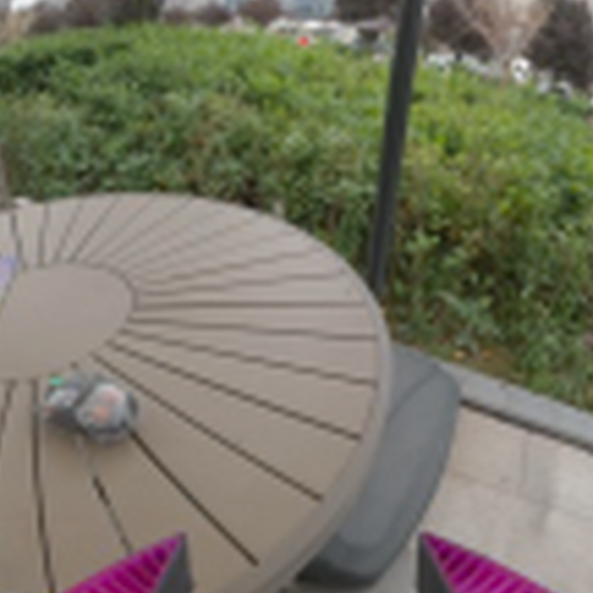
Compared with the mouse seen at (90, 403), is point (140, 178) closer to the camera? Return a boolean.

False

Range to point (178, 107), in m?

2.334 meters.

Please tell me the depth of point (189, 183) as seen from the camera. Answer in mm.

2309 millimeters.

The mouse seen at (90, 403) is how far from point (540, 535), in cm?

142.2 centimeters.

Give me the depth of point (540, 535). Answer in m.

1.224 meters.

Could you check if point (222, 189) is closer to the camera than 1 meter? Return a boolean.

False

